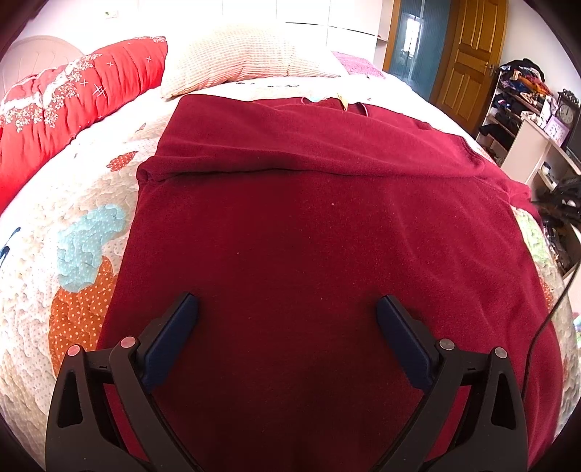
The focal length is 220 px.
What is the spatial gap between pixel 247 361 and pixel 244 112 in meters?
0.213

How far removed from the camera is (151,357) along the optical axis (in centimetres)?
6.1

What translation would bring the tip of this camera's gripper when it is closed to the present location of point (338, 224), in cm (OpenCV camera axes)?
(3.2, -4.3, 0.6)

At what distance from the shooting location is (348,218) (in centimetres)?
14.1

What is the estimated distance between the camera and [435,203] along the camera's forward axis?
0.157 m

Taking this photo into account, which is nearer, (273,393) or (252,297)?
(273,393)

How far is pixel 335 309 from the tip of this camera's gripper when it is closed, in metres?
0.037

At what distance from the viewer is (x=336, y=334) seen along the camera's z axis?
0.096 metres

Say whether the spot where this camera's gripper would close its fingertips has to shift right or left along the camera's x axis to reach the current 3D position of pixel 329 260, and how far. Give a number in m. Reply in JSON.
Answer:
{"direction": "right", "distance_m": 0.023}

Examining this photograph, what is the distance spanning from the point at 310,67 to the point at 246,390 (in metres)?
0.547

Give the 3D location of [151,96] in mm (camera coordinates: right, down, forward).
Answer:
(-298, -310, 350)

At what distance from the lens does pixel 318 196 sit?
0.497 ft

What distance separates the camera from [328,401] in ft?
0.256

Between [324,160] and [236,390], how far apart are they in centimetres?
15.9

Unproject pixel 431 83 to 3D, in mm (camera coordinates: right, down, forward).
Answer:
(1994, -2147, 2062)

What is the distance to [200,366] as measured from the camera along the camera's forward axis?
0.281ft

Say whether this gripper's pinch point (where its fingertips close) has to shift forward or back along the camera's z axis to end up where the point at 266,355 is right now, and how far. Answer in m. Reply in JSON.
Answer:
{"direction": "back", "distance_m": 0.040}

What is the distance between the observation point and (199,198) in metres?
0.144

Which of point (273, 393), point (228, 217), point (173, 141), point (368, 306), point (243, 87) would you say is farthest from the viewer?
point (243, 87)

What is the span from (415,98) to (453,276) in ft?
1.759

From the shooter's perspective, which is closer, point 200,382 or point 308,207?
point 200,382

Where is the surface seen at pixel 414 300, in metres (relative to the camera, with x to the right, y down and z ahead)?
(0.069, 0.033, 0.104)

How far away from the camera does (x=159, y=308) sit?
0.320 feet

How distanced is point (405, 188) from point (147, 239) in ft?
0.648

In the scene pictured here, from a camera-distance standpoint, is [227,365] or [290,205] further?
[290,205]

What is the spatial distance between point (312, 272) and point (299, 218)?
0.038 m

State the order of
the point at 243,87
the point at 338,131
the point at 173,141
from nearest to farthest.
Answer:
1. the point at 173,141
2. the point at 338,131
3. the point at 243,87
